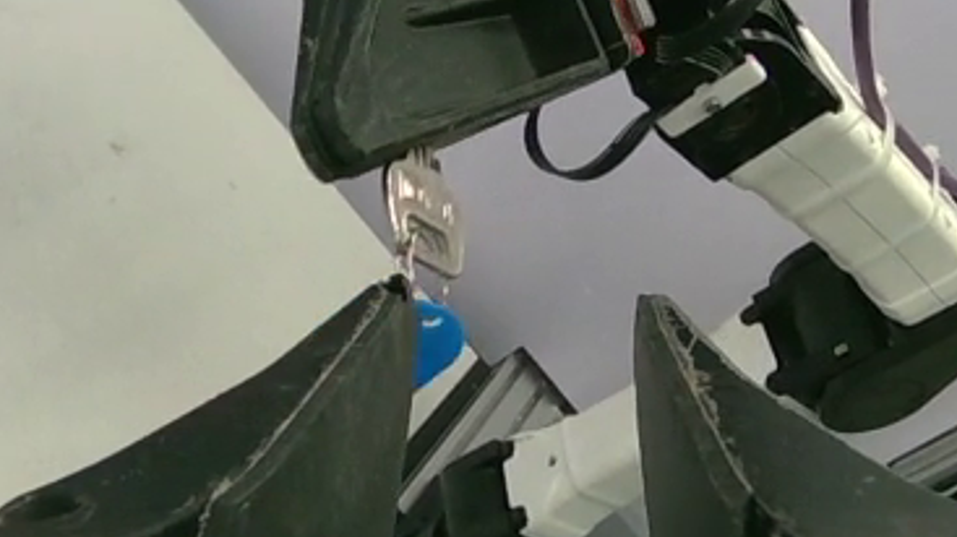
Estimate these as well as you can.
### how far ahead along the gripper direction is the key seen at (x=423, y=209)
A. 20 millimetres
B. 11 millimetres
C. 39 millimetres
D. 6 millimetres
C.

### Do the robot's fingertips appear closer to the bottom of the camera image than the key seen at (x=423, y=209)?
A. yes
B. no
A.

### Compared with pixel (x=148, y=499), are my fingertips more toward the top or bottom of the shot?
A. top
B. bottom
A.

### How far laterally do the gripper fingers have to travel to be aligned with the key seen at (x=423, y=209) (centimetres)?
2.0 centimetres to the left

